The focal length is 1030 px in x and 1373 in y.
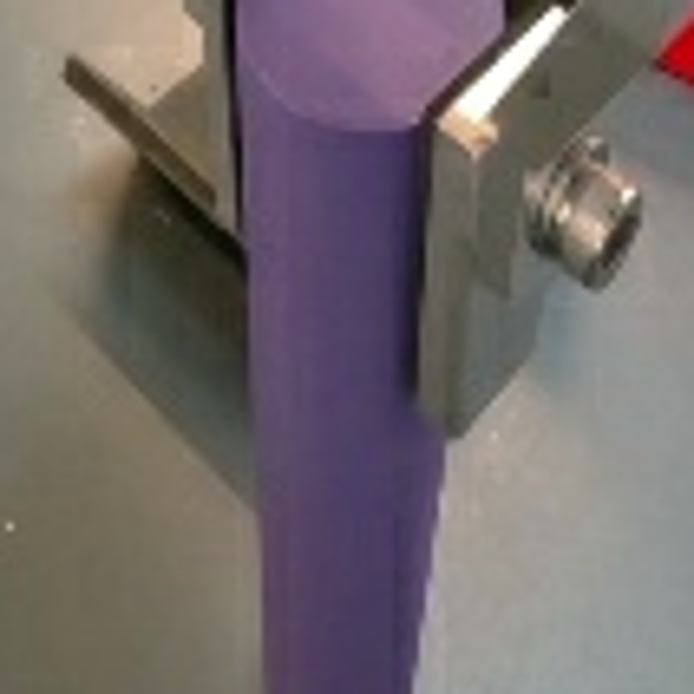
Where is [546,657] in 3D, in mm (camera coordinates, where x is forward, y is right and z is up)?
(252, 50, -58)

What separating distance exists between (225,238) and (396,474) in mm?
160

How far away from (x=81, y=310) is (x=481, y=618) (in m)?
0.132

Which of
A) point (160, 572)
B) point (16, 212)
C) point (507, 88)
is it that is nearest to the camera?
point (507, 88)

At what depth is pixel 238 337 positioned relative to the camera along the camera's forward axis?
295 mm

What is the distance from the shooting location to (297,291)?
141mm

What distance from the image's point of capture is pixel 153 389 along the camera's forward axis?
0.284m

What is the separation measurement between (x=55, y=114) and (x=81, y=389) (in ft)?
0.285

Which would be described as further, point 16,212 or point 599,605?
point 16,212

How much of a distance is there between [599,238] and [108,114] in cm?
19.7

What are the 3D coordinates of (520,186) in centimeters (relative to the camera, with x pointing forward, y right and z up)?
(12.3, 2.0, 1.4)

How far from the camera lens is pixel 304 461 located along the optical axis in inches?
6.35

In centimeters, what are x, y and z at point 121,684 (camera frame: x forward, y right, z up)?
(24.1, -5.4, -6.1)

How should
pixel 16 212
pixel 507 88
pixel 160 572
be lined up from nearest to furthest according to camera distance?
pixel 507 88 < pixel 160 572 < pixel 16 212

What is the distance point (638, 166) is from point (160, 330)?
161 mm

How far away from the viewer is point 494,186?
12.1 centimetres

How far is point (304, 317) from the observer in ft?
0.472

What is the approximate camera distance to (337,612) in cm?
18.2

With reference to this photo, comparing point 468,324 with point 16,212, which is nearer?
point 468,324

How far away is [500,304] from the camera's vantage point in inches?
5.33

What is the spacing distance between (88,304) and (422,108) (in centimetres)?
19.2

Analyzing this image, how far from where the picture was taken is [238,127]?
0.484 ft
